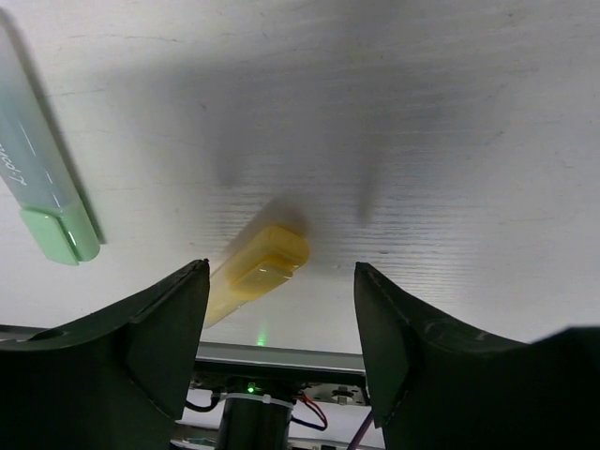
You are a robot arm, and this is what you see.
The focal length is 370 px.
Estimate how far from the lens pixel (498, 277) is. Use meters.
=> 0.160 meters
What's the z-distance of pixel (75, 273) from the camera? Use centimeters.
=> 22.3 centimeters
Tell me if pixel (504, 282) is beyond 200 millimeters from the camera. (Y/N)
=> N
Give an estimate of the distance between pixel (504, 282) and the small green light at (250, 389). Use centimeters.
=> 24.0 centimeters
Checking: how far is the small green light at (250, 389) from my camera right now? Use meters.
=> 0.325 meters
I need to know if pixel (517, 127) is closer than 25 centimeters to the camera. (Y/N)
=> Y
